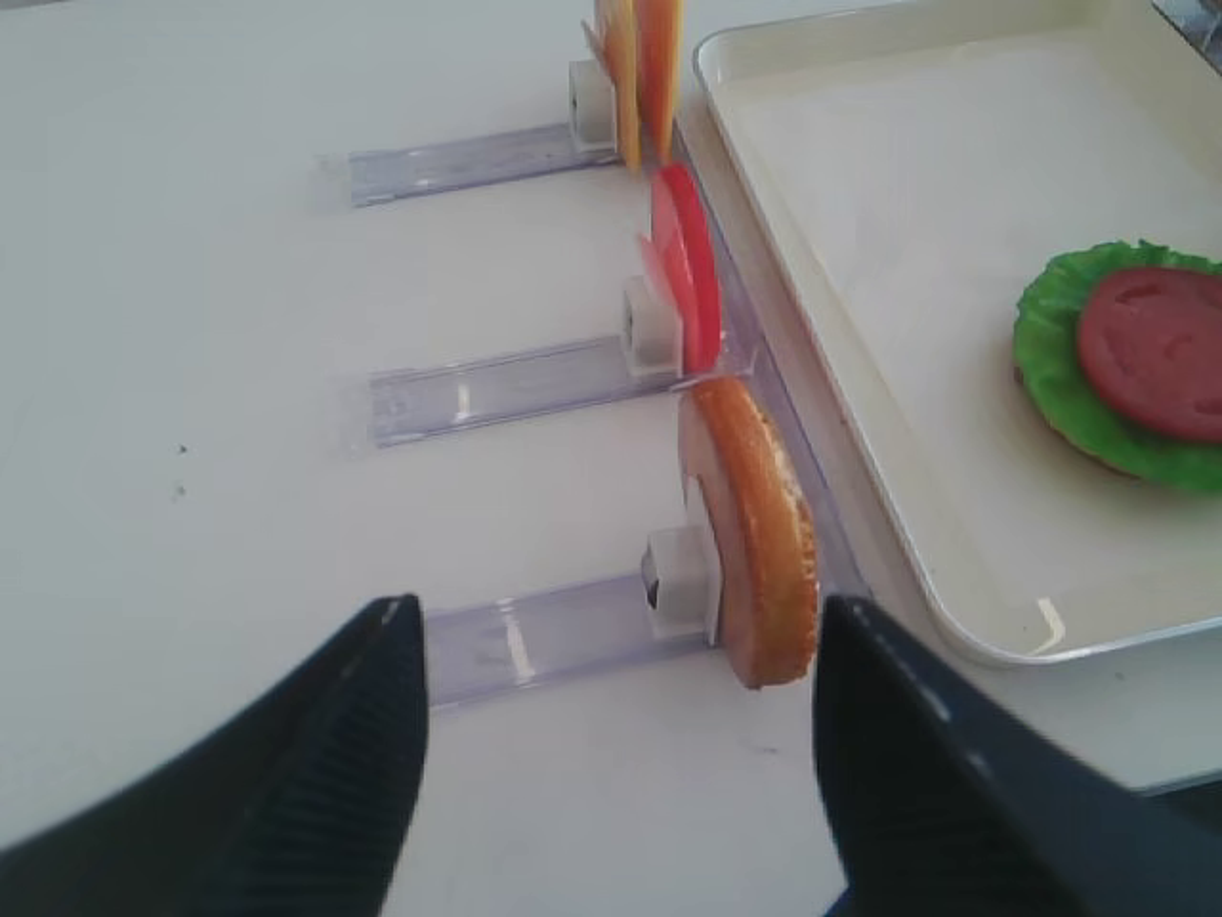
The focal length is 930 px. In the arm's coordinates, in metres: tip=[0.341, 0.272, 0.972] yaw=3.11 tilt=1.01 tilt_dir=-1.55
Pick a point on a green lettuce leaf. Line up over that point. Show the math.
Green lettuce leaf: pixel (1054, 300)
Spot straight below the gripper: (665, 903)
Error right in the picture ≈ 0.168 m
Error up in the picture ≈ 0.216 m
Picture right, in the arm's axes = (cos(yaw), sin(yaw)) = (cos(3.11), sin(3.11)) = (-1.000, 0.032)
Picture up, in the arm's axes = (-sin(yaw), cos(yaw)) = (-0.032, -1.000)
Move = error right × picture right + error up × picture up = 0.168 × (-1.000, 0.032) + 0.216 × (-0.032, -1.000) = (-0.175, -0.211) m
New position = tip + move = (0.341, 0.272) + (-0.175, -0.211) = (0.166, 0.061) m
Length of the move = √((-0.175)² + (-0.211)²) = 0.274 m
Lined up already (within 0.02 m)? 0.274 ≥ 0.02, so no
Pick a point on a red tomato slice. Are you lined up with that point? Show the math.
Red tomato slice: pixel (1152, 319)
Spot straight below the gripper: (665, 903)
Error right in the picture ≈ 0.200 m
Error up in the picture ≈ 0.199 m
Picture right, in the arm's axes = (cos(yaw), sin(yaw)) = (cos(3.11), sin(3.11)) = (-1.000, 0.032)
Picture up, in the arm's axes = (-sin(yaw), cos(yaw)) = (-0.032, -1.000)
Move = error right × picture right + error up × picture up = 0.200 × (-1.000, 0.032) + 0.199 × (-0.032, -1.000) = (-0.206, -0.193) m
New position = tip + move = (0.341, 0.272) + (-0.206, -0.193) = (0.135, 0.079) m
Length of the move = √((-0.206)² + (-0.193)²) = 0.282 m
Lined up (within 0.02 m)? 0.282 ≥ 0.02, so no
